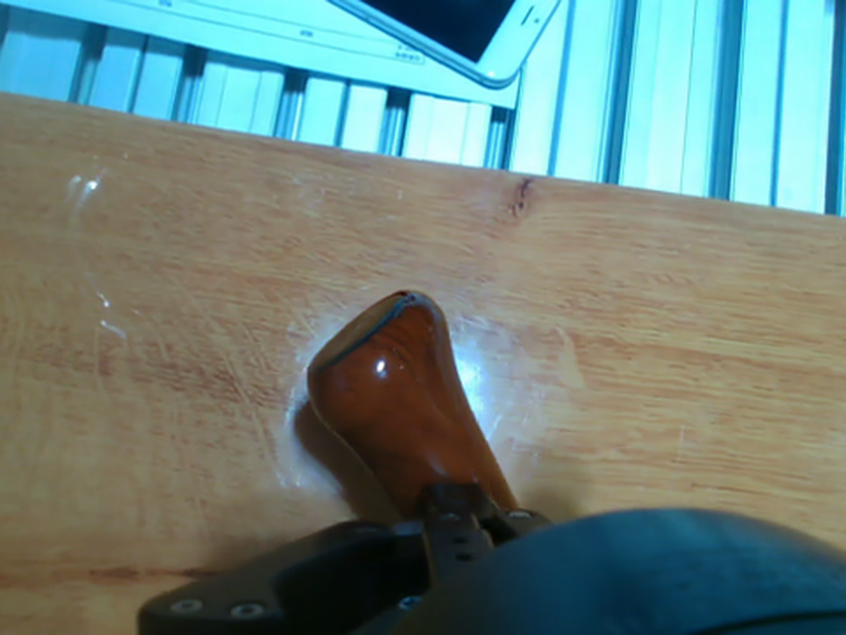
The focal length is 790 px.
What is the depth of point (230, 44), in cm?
34.4
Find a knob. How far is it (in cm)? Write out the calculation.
Pixel: (388, 399)
Opposite edges: (347, 442), (465, 396)
Apparent size = √((465 − 347)² + (442 − 396)²) = 127 px
Physical size ≈ 3.4 cm
Depth = focal length × physical size ÷ apparent size = 790 × 3.4 ÷ 127 = 21.1 cm
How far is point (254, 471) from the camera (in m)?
0.310
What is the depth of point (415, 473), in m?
0.202
